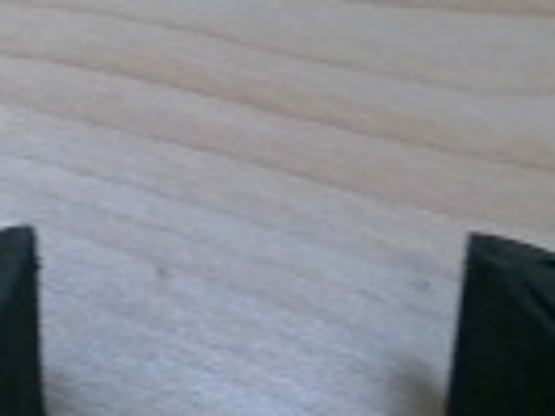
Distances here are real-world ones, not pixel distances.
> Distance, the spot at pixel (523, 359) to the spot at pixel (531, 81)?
Estimated: 7.0 cm.
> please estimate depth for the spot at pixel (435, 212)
It's 12.6 cm away.
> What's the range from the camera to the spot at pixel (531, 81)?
The depth is 14.1 cm.
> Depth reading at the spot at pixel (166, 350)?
11.0 cm or so.
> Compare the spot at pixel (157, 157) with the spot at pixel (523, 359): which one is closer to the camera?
It looks like the spot at pixel (523, 359) is nearer.
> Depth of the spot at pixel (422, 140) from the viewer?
It's roughly 13.3 cm from the lens.
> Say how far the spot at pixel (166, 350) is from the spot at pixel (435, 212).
About 4.1 cm.
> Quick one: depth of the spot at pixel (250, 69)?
Close to 13.7 cm.
